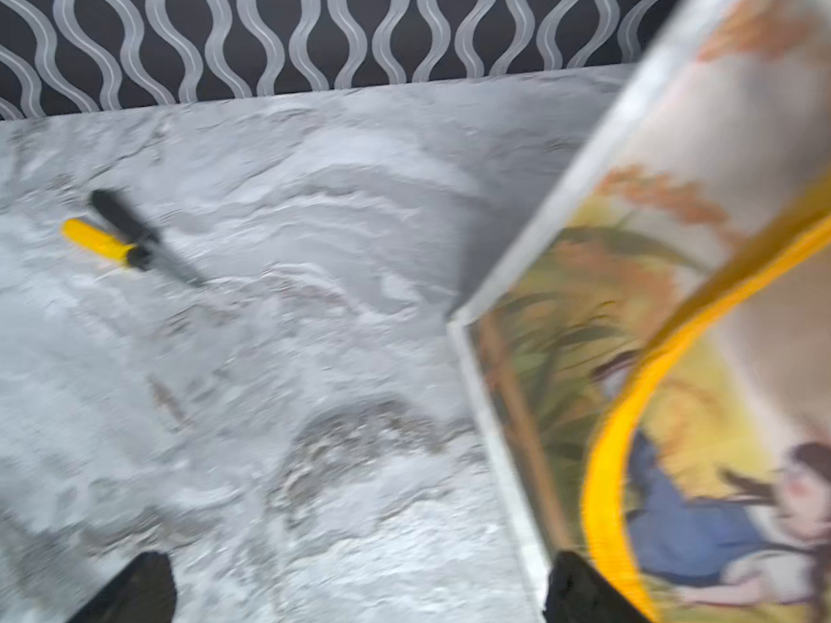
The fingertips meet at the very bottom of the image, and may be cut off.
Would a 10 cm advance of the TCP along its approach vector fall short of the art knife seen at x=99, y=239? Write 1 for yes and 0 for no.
1
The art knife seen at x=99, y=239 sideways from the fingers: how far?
It's 20.9 cm to the left.
